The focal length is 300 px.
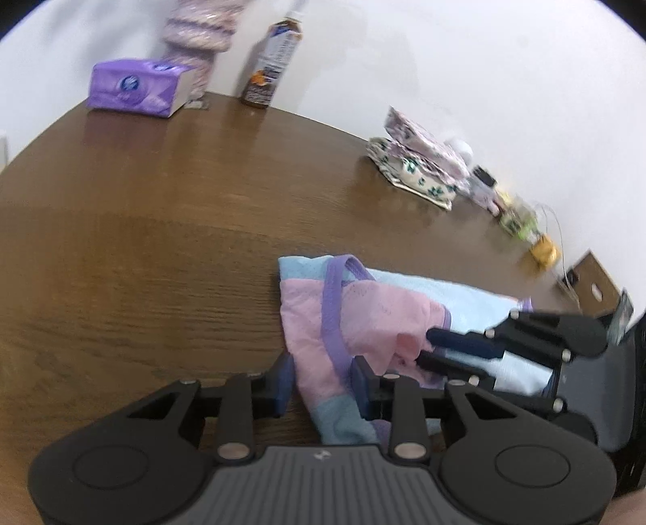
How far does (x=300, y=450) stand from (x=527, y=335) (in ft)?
0.608

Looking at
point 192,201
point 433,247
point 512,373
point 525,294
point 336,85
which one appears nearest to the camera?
point 192,201

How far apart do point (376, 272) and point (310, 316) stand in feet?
0.337

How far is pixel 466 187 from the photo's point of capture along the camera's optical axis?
0.748 meters

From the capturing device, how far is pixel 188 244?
19.6 cm

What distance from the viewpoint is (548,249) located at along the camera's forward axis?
71.1cm

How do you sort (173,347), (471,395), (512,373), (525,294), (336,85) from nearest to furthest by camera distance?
1. (471,395)
2. (173,347)
3. (512,373)
4. (525,294)
5. (336,85)

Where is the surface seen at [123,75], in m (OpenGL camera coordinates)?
(-0.250, 0.272, -0.237)

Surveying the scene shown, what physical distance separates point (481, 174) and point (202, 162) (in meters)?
0.798

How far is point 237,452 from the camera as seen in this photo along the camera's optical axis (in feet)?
0.194

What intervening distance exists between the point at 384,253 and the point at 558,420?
227 mm

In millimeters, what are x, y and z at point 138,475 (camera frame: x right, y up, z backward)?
(-39, -38, -46)

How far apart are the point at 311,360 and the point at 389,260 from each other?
0.558ft

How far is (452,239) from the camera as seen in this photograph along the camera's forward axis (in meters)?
0.442

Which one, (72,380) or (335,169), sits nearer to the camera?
(72,380)

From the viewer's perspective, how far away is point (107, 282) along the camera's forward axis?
0.146 meters

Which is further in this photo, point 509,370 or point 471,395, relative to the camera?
point 509,370

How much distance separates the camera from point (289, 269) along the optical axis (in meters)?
0.200

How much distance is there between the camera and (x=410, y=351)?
0.193m

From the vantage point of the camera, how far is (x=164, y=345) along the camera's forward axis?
0.143m

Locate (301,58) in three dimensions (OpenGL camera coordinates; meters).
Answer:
(-0.043, 0.474, -0.473)

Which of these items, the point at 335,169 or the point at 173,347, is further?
the point at 335,169

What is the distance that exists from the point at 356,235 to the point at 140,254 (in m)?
0.208
